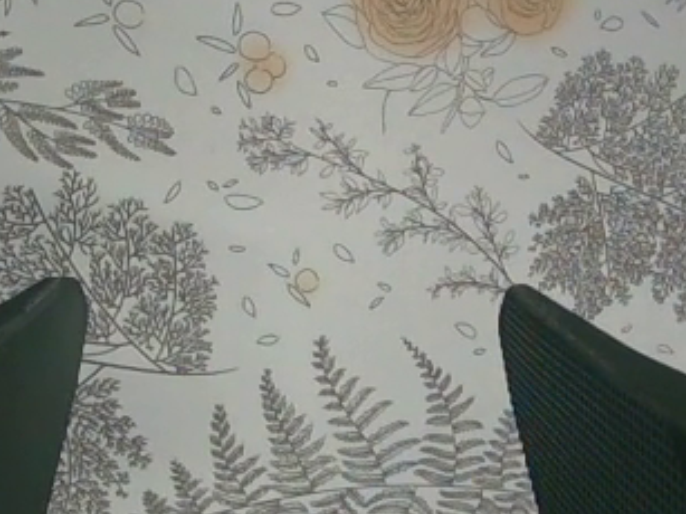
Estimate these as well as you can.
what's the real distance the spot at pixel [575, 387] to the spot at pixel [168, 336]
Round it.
Looks like 17 centimetres.
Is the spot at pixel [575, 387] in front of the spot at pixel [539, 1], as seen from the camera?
Yes
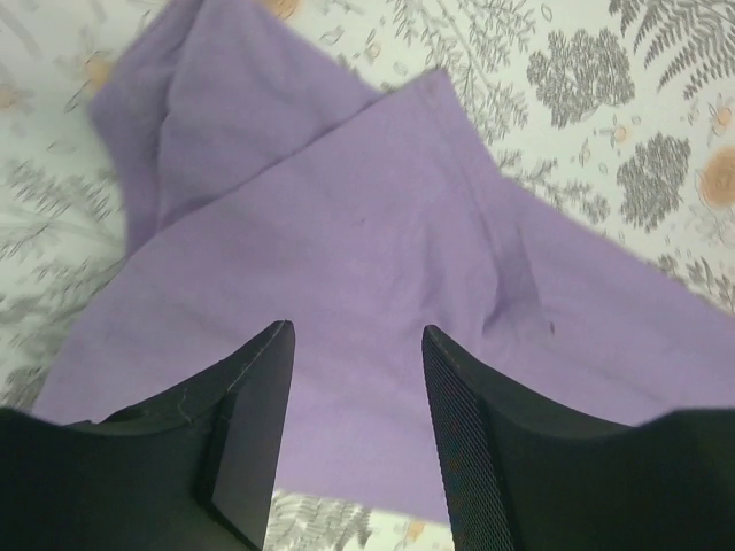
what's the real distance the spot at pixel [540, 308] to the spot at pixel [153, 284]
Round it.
Looks like 24 centimetres.
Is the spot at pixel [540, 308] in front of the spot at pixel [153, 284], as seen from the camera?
No
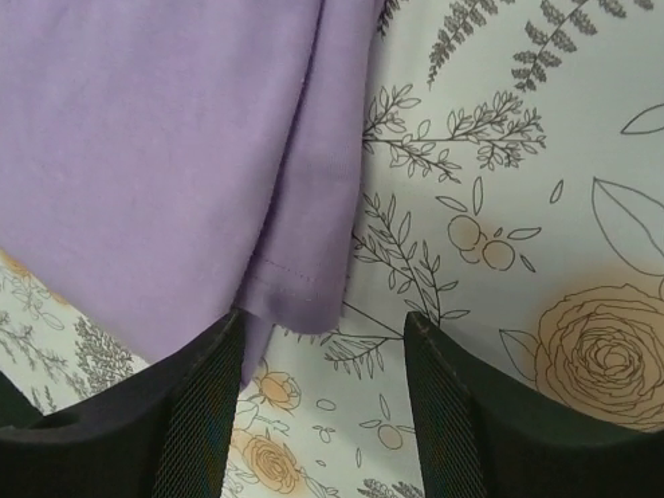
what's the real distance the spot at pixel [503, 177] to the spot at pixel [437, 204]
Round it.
Looks like 2 centimetres.
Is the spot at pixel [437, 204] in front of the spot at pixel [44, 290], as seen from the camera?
Yes
